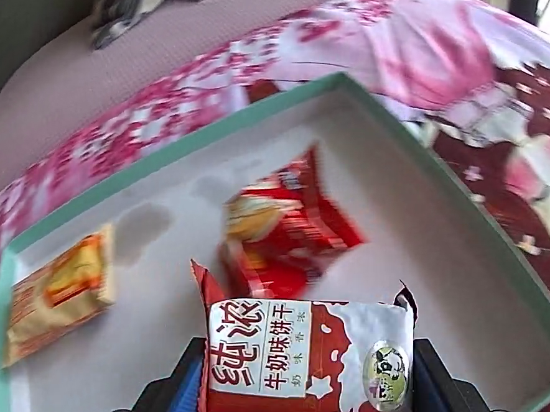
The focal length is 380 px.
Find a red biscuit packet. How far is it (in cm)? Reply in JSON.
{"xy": [284, 363], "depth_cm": 10.4}
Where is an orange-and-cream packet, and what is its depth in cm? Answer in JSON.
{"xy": [66, 292], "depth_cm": 18.1}
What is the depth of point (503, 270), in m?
0.16
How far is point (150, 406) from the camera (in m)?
0.08
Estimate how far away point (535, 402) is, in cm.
12.5
